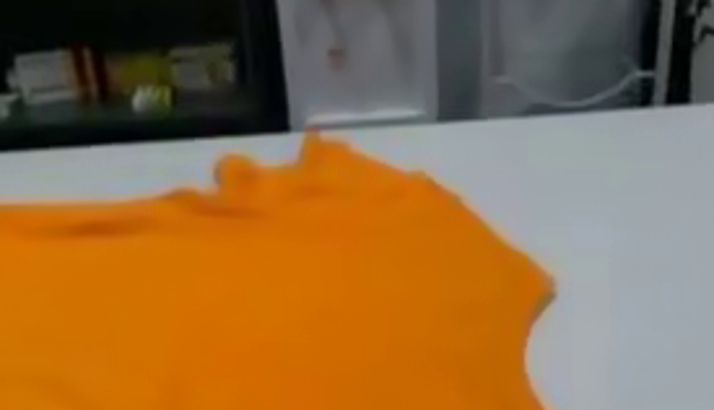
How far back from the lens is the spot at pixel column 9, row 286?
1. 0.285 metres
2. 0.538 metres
2.
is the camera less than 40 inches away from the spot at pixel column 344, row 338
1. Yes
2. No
1.
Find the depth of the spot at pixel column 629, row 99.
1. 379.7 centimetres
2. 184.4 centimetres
2.
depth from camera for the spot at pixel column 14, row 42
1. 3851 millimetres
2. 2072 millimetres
2.
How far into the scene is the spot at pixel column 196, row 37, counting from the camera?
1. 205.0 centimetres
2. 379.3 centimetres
1.
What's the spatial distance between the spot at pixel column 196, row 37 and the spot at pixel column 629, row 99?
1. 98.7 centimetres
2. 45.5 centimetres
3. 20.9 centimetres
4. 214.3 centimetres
1.
